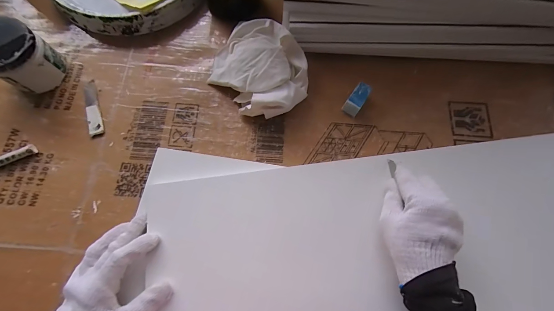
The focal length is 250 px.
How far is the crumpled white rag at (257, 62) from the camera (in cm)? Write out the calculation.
Edges: (207, 80), (308, 80)
True span across the view: about 16.6 cm
Apparent span = 308 - 207 = 101 px
Depth = focal length * true span / apparent span = 250 * 16.6 / 101 = 41.1 cm
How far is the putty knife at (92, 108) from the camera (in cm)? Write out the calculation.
Edges: (89, 81), (97, 135)
True span across the view: about 8.8 cm
Apparent span = sqrt((97 - 89)^2 + (135 - 81)^2) = 55 px
Depth = focal length * true span / apparent span = 250 * 8.8 / 55 = 40.0 cm
